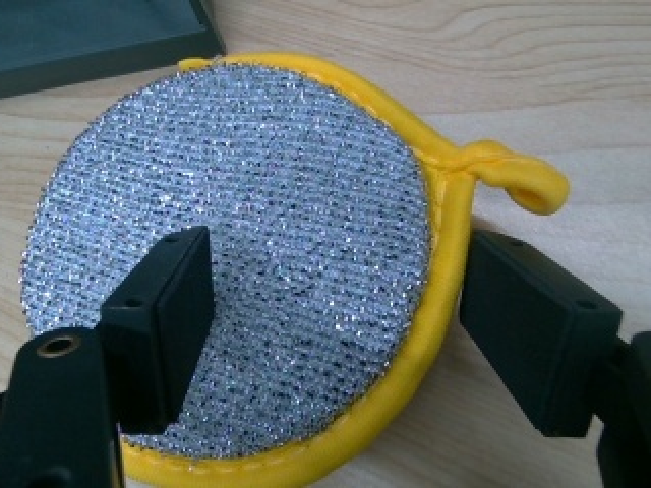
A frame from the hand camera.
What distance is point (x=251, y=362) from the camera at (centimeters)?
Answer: 10.0 cm.
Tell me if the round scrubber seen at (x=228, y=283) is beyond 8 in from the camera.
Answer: Nope.
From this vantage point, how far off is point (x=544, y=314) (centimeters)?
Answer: 7.2 cm.
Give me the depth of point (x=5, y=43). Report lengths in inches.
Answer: 6.3 in.
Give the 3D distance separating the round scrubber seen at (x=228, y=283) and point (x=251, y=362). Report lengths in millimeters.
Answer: 19 mm.
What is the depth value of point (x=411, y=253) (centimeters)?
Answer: 10.1 cm.
